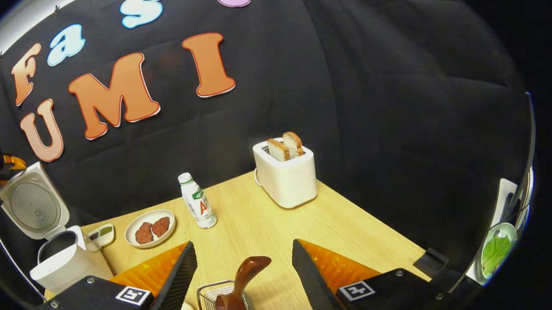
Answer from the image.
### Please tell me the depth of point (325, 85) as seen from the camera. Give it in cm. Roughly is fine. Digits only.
96

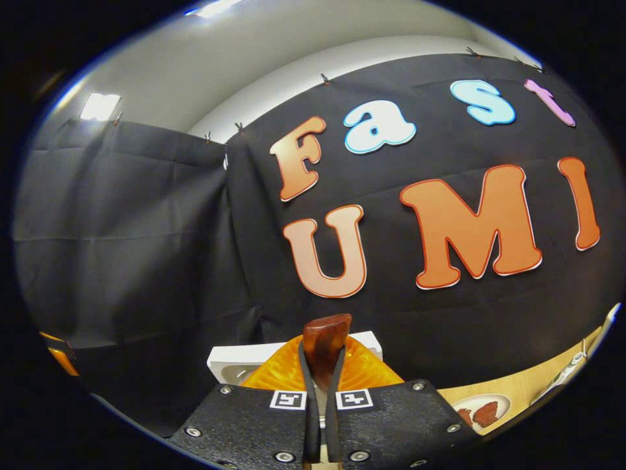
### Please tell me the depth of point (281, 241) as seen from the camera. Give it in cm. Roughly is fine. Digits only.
81

